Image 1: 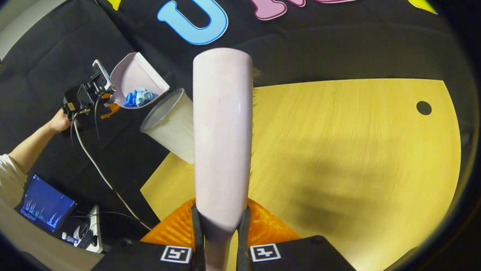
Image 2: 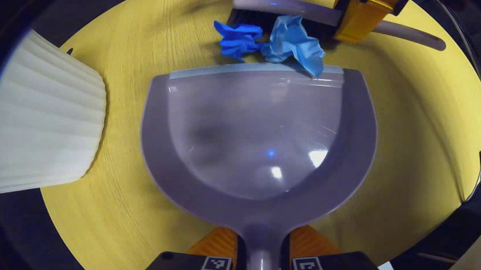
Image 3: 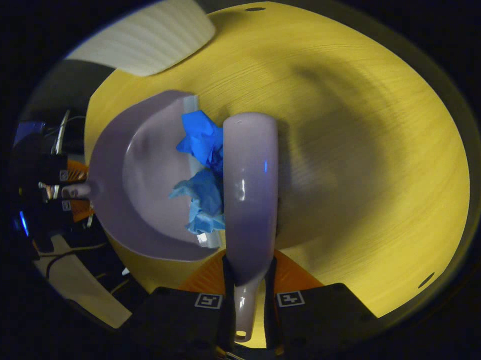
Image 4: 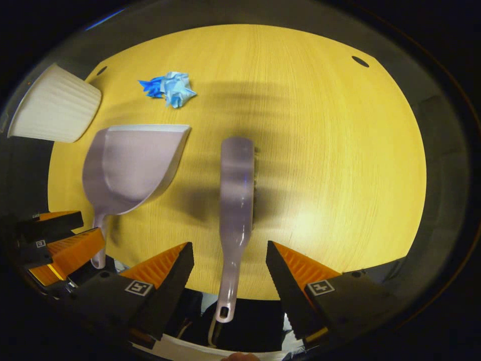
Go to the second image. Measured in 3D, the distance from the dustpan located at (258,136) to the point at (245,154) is 2.1 cm.
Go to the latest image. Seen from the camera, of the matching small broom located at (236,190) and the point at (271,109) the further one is the point at (271,109).
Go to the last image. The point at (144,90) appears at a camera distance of 20.6 cm.
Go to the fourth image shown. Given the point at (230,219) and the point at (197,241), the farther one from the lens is the point at (197,241).
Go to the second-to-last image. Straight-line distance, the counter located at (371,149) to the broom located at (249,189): 12.8 cm.
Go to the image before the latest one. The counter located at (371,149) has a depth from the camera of 11.8 cm.
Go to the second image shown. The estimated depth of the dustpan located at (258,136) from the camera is 15.7 cm.
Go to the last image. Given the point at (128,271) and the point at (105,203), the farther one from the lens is the point at (105,203).
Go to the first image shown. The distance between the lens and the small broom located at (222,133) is 9.4 cm.
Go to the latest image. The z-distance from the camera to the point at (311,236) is 19.2 cm.
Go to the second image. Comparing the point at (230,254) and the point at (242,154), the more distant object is the point at (242,154).
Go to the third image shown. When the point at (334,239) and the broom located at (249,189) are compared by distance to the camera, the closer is the broom located at (249,189).
